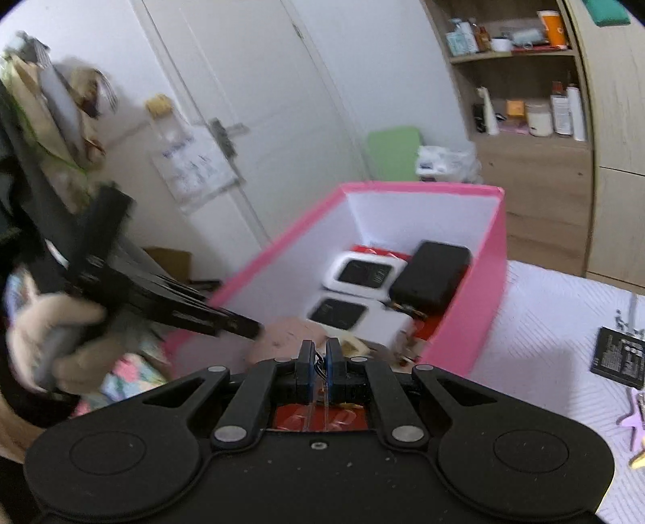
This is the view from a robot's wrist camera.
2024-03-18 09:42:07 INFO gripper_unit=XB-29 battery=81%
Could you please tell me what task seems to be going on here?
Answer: Someone seems to be sorting small items in an open box using hand-held grippers.
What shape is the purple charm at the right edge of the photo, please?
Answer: It looks like a star.
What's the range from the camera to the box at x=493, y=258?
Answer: ~21.0 centimetres.
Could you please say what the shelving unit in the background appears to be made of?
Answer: Wood or wood-effect board.
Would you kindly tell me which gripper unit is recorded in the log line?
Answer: XB-29
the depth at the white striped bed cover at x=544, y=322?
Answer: ~21.8 centimetres.
